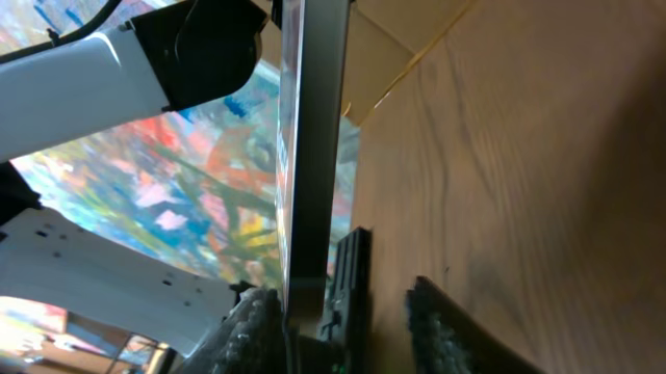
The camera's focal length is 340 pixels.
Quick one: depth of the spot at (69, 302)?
The camera is 26.8 cm from the spot at (69, 302).
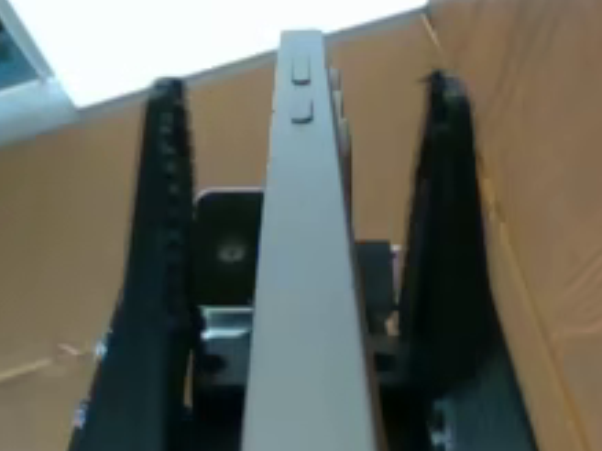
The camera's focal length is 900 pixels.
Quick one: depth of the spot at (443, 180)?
The camera is 14.4 cm from the spot at (443, 180).
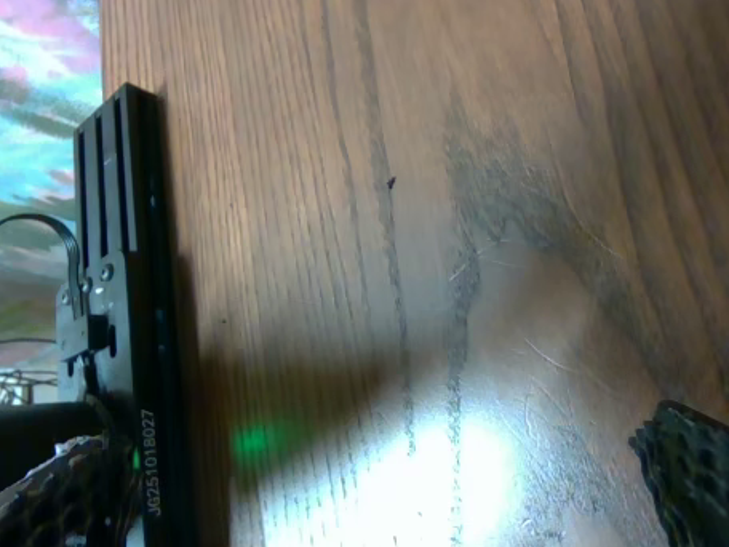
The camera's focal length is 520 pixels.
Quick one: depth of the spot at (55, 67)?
The camera is 74.3 cm from the spot at (55, 67).
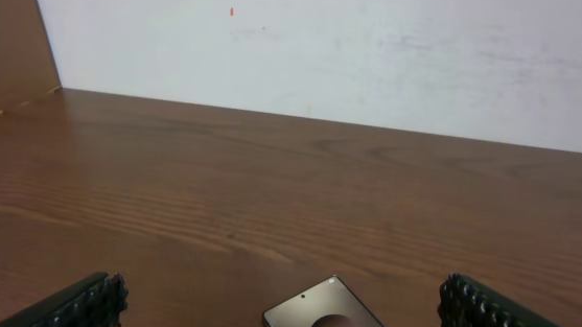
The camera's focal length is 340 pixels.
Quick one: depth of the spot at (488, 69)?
The camera is 54.2 cm from the spot at (488, 69).
